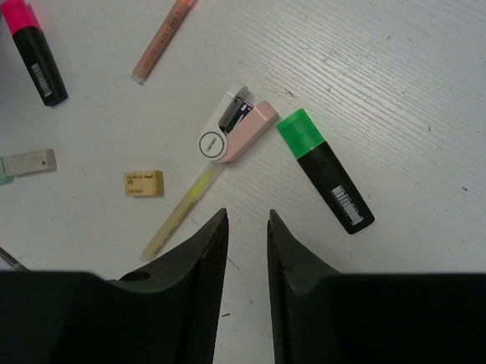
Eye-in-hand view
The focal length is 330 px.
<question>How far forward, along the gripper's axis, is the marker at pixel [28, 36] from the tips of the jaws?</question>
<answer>0.218 m</answer>
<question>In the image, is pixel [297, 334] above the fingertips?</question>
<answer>No</answer>
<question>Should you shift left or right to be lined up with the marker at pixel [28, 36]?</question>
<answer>Left</answer>
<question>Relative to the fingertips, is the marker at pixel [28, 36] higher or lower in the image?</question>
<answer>Higher</answer>
